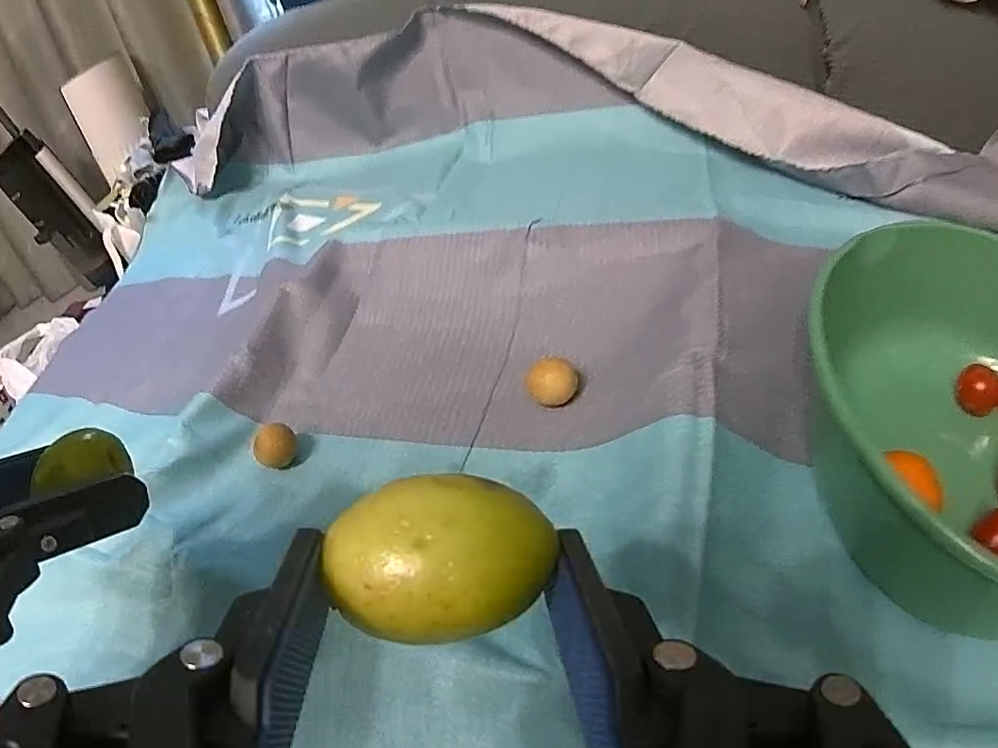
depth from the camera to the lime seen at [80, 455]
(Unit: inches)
6.2 in
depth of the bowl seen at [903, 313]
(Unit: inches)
9.2 in
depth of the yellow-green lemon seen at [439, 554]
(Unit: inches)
3.8 in
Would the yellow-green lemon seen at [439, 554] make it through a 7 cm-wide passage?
yes
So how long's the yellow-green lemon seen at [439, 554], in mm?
45 mm
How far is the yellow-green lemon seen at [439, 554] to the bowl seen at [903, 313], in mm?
290 mm
